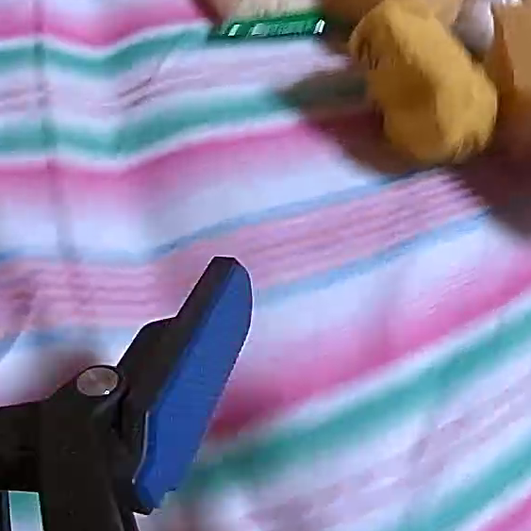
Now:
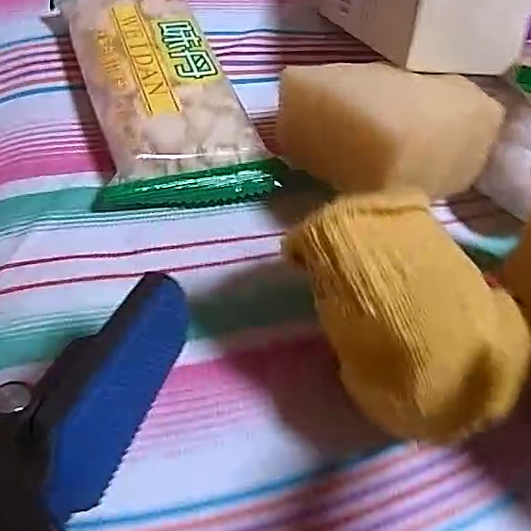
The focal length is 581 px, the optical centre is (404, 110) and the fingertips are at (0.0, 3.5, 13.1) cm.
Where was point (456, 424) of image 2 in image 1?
[458, 136]
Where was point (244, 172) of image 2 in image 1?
[306, 18]
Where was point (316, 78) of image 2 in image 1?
out of view
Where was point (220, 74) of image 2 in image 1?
out of view
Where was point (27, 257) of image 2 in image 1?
[167, 74]
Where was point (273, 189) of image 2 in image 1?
[325, 29]
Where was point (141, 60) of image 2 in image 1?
out of view
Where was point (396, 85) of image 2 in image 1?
out of view
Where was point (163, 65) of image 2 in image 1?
out of view
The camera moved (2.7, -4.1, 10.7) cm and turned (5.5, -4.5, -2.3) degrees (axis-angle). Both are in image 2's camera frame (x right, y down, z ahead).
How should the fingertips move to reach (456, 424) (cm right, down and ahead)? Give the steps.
Match in image 1: (458, 136)
Lens distortion: too large to triangulate
Depth by eye: about 12.3 cm
Right of the camera: about 1.2 cm
Down from the camera: about 7.5 cm
From the fingertips = (right, down, depth) - fingertips = (1.2, 7.5, 12.3) - (0.0, 3.5, 13.1) = (1.2, 4.0, -0.8) cm
Is that point where the fingertips would close? no
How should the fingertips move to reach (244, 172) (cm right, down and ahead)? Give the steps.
Match in image 1: (306, 18)
Lens distortion: small
Corrected for the turn = (306, 18) rotated by (-5.5, 4.5, 2.3) degrees = (356, 72)
Shift in x = 356 - 244 = 112 px
Pixels from centre = 356 - 404 = -48 px
Depth = (focal length * move right - pixels from centre * move ahead) / shift = (581 * 2.7 - (-48) * 10.7) / 112 = (1568.7 - (-513.6)) / 112 = 2082.3 / 112 = 18.6 cm
Right of the camera: about -5.3 cm
Down from the camera: about 2.0 cm
From the fingertips = (right, down, depth) - fingertips = (-5.3, 2.0, 18.6) - (0.0, 3.5, 13.1) = (-5.3, -1.5, 5.5) cm
Is that point where the fingertips would close? no
